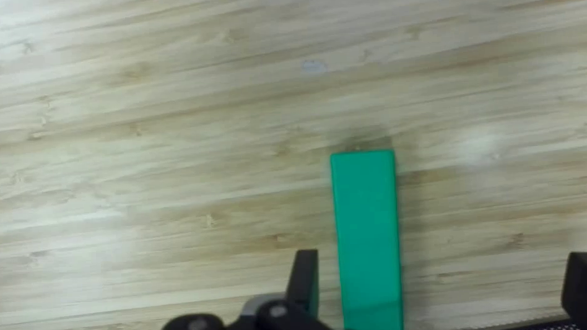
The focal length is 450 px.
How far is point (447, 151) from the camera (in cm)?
21.3
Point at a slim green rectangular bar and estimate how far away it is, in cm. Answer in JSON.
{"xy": [363, 169], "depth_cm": 20.0}
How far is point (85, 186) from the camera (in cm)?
23.3
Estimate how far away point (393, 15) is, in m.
0.204
